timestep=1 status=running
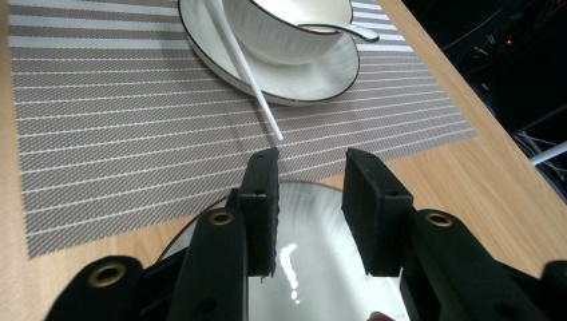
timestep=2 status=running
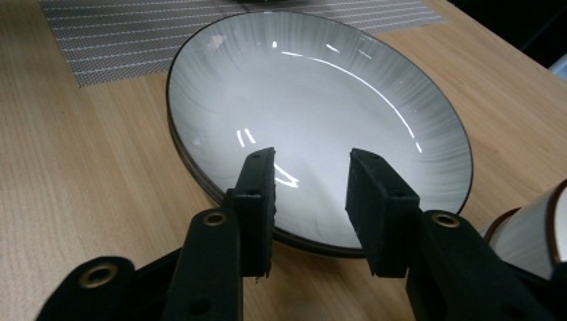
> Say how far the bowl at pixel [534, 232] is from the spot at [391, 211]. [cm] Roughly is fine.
approximately 5 cm
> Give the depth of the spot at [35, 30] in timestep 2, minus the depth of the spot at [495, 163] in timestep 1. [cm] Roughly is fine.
-16 cm
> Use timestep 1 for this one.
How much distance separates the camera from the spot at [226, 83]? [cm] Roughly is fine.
approximately 26 cm
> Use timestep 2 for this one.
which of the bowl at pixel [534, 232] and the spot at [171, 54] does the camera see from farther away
the spot at [171, 54]
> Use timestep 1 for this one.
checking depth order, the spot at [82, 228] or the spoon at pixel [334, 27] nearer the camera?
the spot at [82, 228]
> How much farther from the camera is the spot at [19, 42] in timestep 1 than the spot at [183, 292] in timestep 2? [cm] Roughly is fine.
16 cm
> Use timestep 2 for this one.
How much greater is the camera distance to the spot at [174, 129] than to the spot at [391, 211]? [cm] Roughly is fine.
approximately 6 cm
